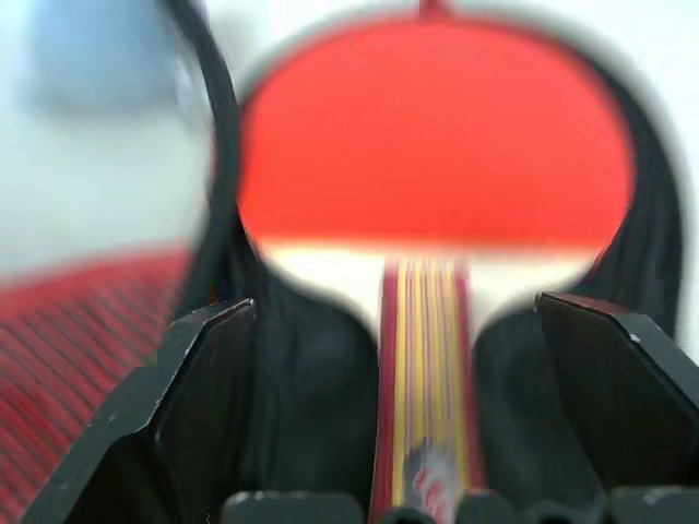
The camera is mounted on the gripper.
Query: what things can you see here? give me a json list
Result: ["table tennis paddle", "black case or pouch around the paddle", "red ridged or mesh item", "blurry pale blue object", "black gripper fingers"]
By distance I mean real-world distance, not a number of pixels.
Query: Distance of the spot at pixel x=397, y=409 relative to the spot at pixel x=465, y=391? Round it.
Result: 2 centimetres
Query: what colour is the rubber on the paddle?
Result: bright red
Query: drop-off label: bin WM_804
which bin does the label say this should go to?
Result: it should go to bin WM_804.
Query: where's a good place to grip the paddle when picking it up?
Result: by the handle, not the rubber
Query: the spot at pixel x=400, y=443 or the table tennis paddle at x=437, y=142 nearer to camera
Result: the spot at pixel x=400, y=443
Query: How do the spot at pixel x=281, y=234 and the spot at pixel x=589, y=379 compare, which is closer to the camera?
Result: the spot at pixel x=589, y=379
